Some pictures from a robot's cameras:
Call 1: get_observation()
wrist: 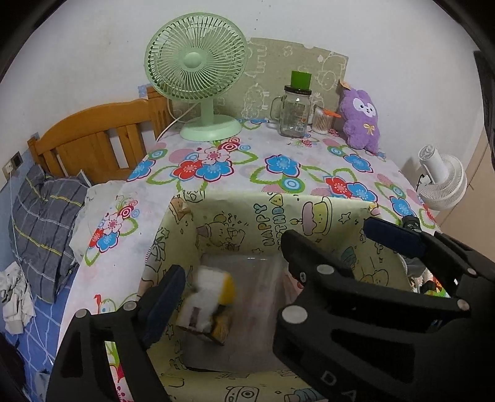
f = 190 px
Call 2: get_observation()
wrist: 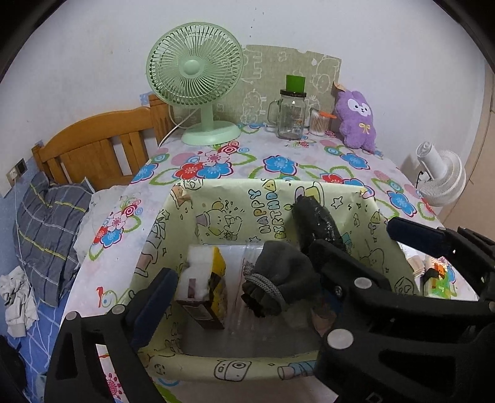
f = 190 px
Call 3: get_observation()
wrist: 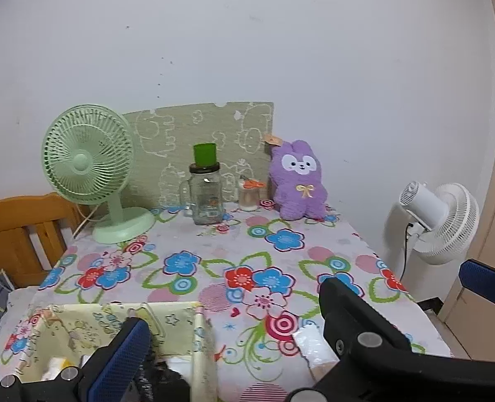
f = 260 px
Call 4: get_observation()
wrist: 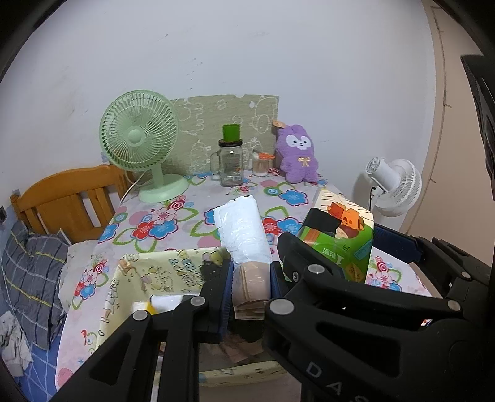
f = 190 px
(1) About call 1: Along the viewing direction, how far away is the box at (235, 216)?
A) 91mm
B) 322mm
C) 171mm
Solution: C)
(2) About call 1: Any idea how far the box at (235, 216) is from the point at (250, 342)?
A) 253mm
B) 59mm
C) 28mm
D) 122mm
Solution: D)
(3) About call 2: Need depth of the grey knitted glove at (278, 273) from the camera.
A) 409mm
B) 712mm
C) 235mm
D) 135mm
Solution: D)
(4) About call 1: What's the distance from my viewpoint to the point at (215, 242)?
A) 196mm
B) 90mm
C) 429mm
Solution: A)
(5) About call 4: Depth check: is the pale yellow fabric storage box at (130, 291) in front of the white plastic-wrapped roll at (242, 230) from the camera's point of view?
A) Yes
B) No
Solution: B)
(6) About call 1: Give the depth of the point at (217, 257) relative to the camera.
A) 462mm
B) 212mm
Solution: B)
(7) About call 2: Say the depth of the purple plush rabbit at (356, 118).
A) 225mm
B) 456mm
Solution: B)
